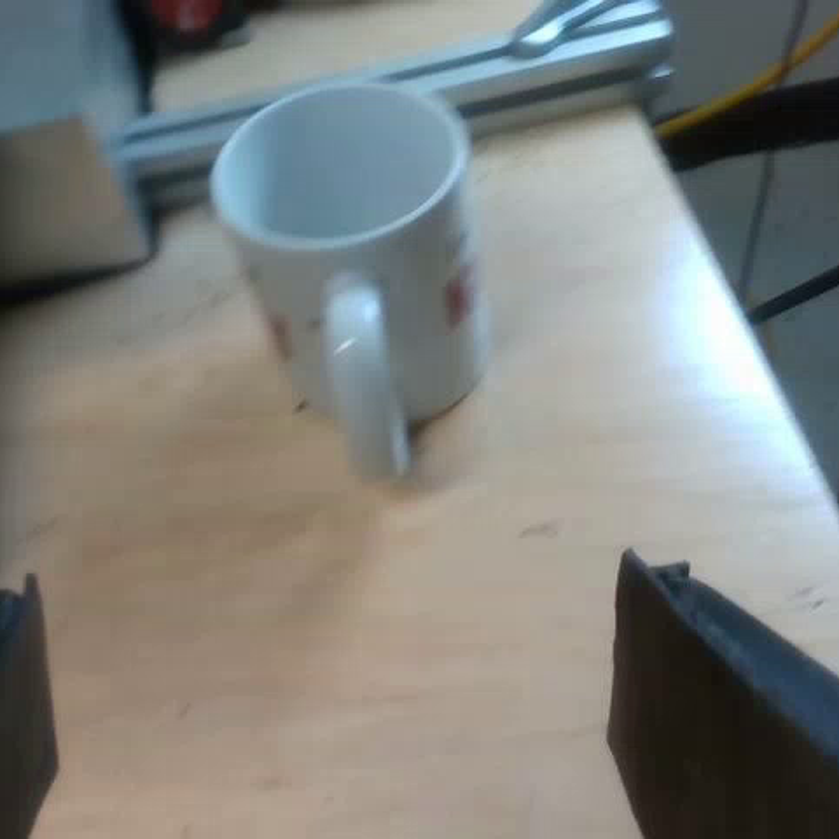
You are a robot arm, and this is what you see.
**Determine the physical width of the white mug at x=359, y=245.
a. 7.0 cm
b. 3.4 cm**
a. 7.0 cm

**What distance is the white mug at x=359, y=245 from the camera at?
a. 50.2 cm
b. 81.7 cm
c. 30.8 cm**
c. 30.8 cm

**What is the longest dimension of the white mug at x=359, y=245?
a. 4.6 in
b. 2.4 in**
a. 4.6 in

